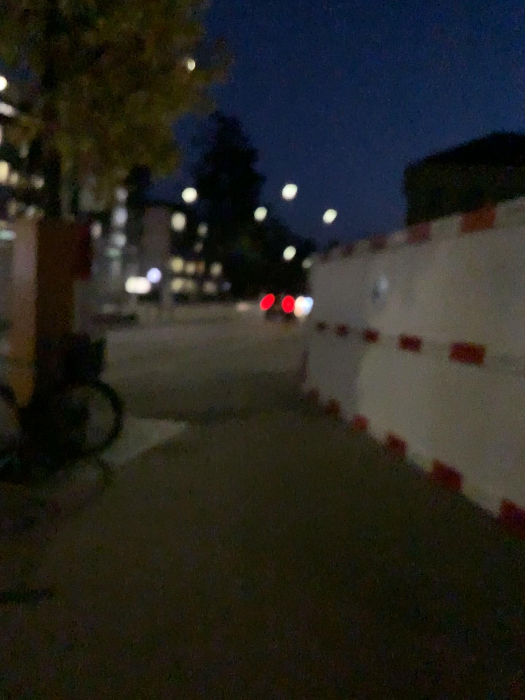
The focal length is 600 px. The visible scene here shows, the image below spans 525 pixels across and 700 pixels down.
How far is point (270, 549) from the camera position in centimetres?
327

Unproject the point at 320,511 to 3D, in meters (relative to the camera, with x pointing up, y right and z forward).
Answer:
(-1.11, 0.38, 3.91)

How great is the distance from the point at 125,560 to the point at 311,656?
1.16 meters

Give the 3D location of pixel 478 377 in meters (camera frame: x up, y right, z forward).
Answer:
(-0.26, 1.59, 4.36)

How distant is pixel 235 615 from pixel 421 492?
88.6 inches

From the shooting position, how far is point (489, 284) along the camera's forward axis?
14.0 ft

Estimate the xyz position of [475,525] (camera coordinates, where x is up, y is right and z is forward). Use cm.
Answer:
(-117, 137, 382)

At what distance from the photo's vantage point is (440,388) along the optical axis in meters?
4.96

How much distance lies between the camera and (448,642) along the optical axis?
2463mm

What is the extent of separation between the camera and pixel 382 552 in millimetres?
3299

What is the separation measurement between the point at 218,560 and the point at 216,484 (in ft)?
4.18

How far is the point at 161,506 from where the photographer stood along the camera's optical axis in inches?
152

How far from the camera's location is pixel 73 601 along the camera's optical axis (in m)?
2.64

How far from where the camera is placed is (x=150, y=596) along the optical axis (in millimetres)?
2711

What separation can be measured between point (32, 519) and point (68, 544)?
448mm

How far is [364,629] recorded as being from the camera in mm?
2521
